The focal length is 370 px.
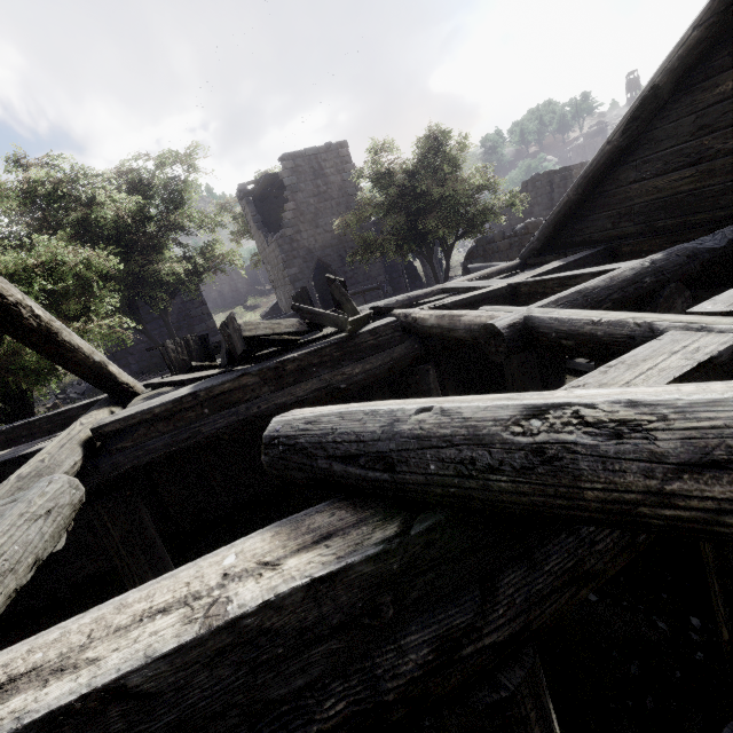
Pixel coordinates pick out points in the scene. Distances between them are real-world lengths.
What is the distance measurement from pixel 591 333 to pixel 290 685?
304 centimetres

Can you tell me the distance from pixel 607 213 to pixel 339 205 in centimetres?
1714

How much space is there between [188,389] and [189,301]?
1613cm

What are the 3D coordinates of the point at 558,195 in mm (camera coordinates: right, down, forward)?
(11426, -10198, 21828)

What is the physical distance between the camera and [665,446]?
0.96 m

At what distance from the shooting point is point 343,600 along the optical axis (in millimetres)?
1332

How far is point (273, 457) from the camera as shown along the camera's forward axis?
1895mm

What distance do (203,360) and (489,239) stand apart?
13099 mm

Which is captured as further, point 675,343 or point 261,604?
point 675,343

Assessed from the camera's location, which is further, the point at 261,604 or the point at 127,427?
the point at 127,427

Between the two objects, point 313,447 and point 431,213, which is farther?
point 431,213

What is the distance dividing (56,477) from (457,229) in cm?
1545

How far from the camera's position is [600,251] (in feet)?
22.7

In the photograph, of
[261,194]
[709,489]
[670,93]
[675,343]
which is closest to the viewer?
[709,489]

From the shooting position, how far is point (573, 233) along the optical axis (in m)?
7.83

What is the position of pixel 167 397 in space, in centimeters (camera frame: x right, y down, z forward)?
(-262, 41, 483)

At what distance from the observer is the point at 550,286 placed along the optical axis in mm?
5539

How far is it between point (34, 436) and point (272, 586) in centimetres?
739

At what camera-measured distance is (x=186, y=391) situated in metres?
4.89

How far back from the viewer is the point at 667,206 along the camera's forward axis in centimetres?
611

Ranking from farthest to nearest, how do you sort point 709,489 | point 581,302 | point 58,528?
1. point 581,302
2. point 58,528
3. point 709,489

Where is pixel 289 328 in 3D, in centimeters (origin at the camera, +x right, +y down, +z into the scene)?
(-114, -57, 540)

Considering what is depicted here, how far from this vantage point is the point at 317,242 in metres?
21.4
